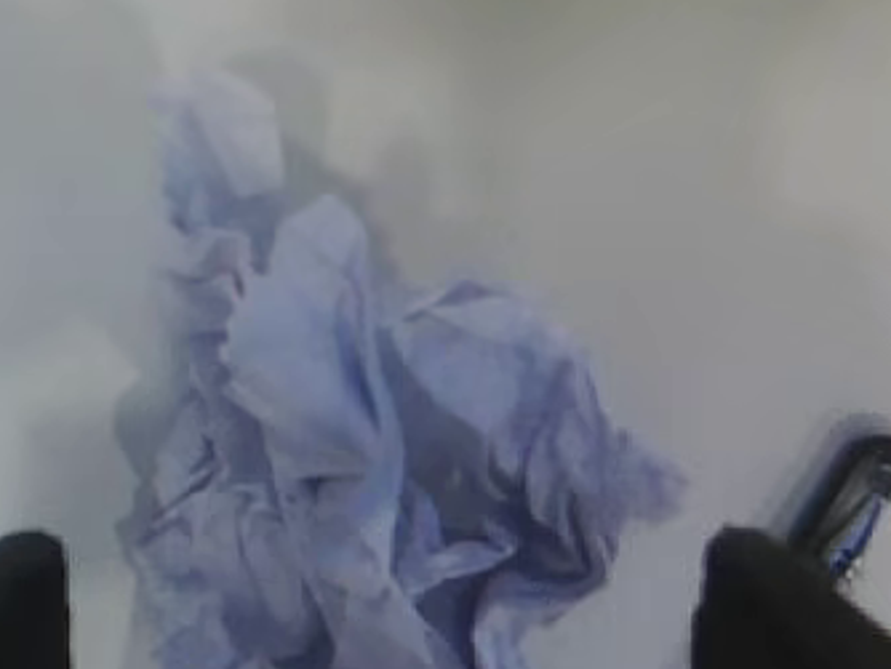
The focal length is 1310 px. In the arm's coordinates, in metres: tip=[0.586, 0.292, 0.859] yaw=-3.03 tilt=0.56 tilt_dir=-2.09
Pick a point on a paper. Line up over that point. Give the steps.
Paper: at (374, 593)
Where the gripper would land: (201, 532)
Error right in the image ≈ 0.011 m
Error up in the image ≈ -0.002 m
Image right, in the arm's axes = (cos(yaw), sin(yaw)) = (cos(-3.03), sin(-3.03)) = (-0.994, -0.111)
Image up, in the arm's axes = (-sin(yaw), cos(yaw)) = (0.111, -0.994)
Move = error right × image right + error up × image up = 0.011 × (-0.994, -0.111) + (-0.002) × (0.111, -0.994) = (-0.011, 0.001) m
Goal = tip + move = (0.586, 0.292) + (-0.011, 0.001) = (0.575, 0.293) m
Length of the move = √((-0.011)² + 0.001²) = 0.011 m
Already lined up (within 0.02 m)? 0.011 < 0.02, so yes
